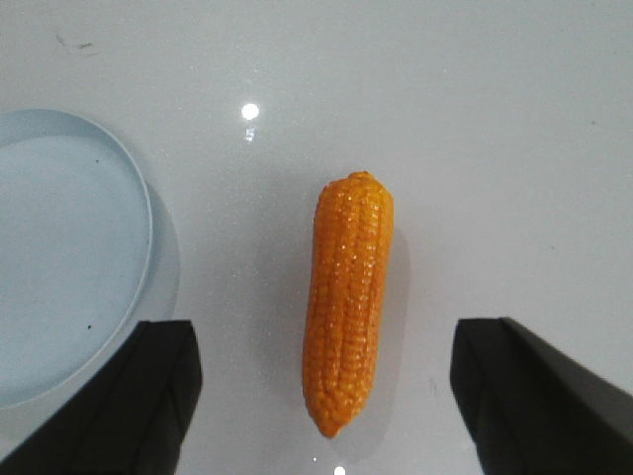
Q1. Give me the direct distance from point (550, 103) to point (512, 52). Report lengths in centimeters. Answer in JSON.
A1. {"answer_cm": 4.2}

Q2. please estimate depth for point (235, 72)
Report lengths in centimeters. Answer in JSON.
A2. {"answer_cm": 33.6}

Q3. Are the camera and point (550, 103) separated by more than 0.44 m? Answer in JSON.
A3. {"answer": false}

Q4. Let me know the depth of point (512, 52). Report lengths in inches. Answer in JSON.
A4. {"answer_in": 12.6}

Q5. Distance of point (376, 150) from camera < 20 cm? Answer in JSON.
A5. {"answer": false}

